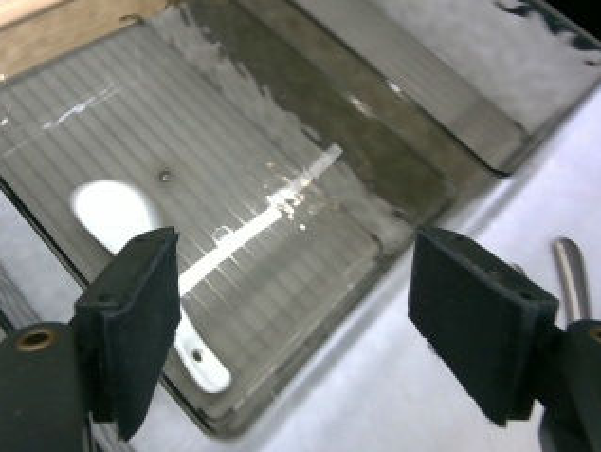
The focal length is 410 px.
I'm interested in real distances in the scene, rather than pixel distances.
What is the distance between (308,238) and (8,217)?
17.4 centimetres

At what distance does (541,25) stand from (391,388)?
26.1 cm

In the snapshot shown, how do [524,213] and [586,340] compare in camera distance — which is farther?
[524,213]

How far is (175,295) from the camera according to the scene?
0.097 meters

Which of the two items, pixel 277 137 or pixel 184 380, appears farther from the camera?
pixel 277 137

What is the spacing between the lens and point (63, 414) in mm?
49

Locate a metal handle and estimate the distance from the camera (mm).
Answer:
[571,274], 293 mm

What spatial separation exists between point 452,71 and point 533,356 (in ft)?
1.095

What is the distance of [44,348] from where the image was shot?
6.0 centimetres

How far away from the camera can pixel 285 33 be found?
24.3cm

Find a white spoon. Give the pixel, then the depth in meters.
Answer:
(110,213), 0.223 meters

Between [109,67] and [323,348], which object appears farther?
[109,67]

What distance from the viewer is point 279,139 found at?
28.2 cm

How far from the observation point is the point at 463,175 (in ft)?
0.735

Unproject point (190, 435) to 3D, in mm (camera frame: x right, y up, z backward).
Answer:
(-55, -104, -198)

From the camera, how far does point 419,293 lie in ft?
0.325

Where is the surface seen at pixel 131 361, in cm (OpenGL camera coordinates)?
(-3.0, -2.4, -7.0)

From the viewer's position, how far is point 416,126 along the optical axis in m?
0.222
